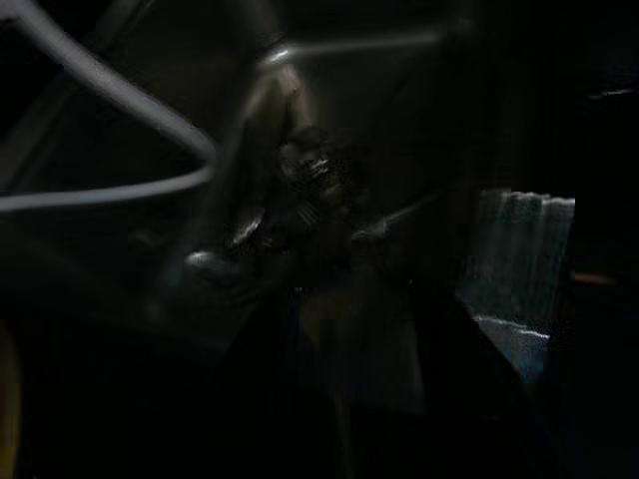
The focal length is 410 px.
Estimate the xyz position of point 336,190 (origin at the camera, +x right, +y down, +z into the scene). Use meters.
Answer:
(0.017, -0.053, 0.462)

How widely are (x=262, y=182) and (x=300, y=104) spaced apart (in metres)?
0.14

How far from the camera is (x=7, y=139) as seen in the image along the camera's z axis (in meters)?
0.32

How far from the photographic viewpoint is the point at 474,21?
19.34 inches

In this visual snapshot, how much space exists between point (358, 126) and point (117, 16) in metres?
0.28

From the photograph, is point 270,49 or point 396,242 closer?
point 396,242

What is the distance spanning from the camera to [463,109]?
458 millimetres

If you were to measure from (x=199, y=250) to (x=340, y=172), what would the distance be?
185 mm

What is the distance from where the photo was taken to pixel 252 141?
52.7cm

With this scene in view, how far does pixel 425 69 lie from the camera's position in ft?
1.69

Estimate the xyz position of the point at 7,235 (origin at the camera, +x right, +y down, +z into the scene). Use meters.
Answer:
(-0.227, -0.001, 0.291)

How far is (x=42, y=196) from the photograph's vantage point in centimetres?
31.0

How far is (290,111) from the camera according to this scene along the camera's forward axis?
545mm

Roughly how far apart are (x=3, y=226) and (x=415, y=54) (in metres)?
0.48

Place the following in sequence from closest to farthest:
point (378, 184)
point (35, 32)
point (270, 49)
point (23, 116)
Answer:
point (35, 32)
point (23, 116)
point (378, 184)
point (270, 49)

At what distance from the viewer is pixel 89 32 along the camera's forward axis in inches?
14.98

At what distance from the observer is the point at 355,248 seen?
411mm

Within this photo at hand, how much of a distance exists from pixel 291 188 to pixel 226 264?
0.383ft

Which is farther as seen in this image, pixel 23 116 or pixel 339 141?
pixel 339 141

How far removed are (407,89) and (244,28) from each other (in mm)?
235

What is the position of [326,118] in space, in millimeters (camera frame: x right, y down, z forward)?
(6, -153, 527)

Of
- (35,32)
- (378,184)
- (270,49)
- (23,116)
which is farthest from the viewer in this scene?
(270,49)

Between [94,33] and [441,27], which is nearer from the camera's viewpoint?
[94,33]
